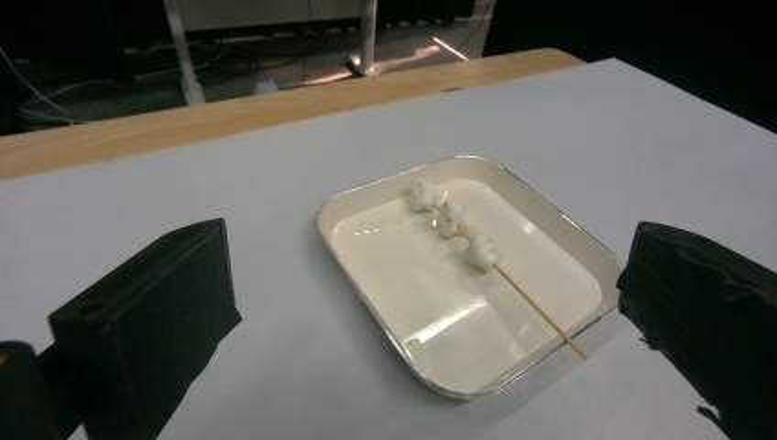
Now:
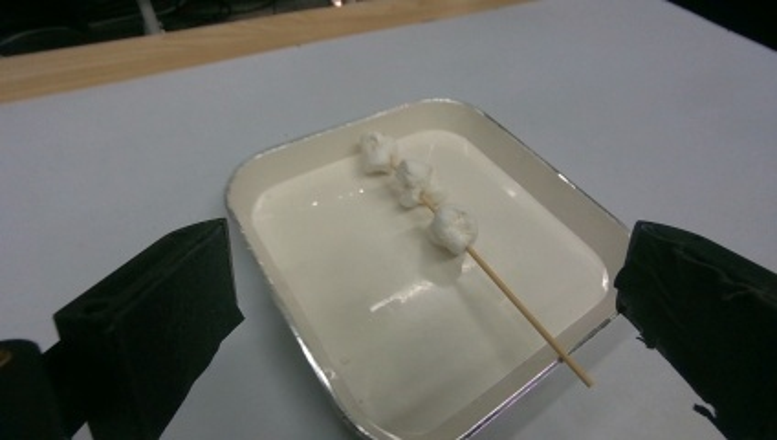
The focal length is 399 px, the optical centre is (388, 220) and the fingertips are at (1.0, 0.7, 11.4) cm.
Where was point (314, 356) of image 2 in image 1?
[393, 337]
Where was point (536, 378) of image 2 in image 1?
[548, 354]
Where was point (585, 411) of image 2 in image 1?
[584, 384]
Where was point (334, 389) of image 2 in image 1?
[411, 356]
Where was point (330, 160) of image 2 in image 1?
[386, 200]
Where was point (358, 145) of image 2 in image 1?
[407, 190]
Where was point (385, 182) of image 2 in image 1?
[429, 217]
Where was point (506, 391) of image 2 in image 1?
[528, 363]
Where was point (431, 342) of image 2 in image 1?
[470, 332]
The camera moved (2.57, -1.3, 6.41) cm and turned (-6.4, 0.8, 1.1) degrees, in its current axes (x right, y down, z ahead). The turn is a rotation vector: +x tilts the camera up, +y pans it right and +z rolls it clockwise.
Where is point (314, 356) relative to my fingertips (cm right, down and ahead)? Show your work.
Same point in image 1: (393, 337)
Lens distortion: small
Corrected for the turn = (393, 337) rotated by (6.4, -0.8, -1.1) degrees = (389, 290)
Shift in x = 389 - 314 = 75 px
Pixels from centre = 389 - 388 = 1 px
Depth = (focal length · move right - pixels from centre · move ahead) / shift = (399 · 2.57 - 1 · 6.41) / 75 = (1025.43 - 6.41) / 75 = 1019.02 / 75 = 13.6 cm
Right of the camera = (x - centre x) · depth / focal length = (314 - 388) · 13.6 / 399 = -2.5 cm
Down from the camera = (y - centre y) · depth / focal length = (356 - 220) · 13.6 / 399 = 4.6 cm
Offset = (right, down, depth) - fingertips = (-2.5, 4.6, 13.6) - (1.0, 0.7, 11.4) = (-3.5, 3.9, 2.2) cm
Between the fingers? no
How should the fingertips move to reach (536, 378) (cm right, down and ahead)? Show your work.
Same point in image 1: (548, 354)
Lens distortion: small
Corrected for the turn = (548, 354) rotated by (6.4, -0.8, -1.1) degrees = (539, 303)
Shift in y = 303 - 378 = -75 px
Pixels from centre = 303 - 220 = 83 px
Depth = (focal length · move down - pixels from centre · move ahead) / shift = (399 · (-1.3) - 83 · 6.41) / (-75) = (-518.7 - 532.03) / (-75) = -1050.73 / (-75) = 14.0 cm
Right of the camera = (x - centre x) · depth / focal length = (536 - 388) · 14.0 / 399 = 5.2 cm
Down from the camera = (y - centre y) · depth / focal length = (378 - 220) · 14.0 / 399 = 5.5 cm
Offset = (right, down, depth) - fingertips = (5.2, 5.5, 14.0) - (1.0, 0.7, 11.4) = (4.2, 4.8, 2.6) cm
Between the fingers? no
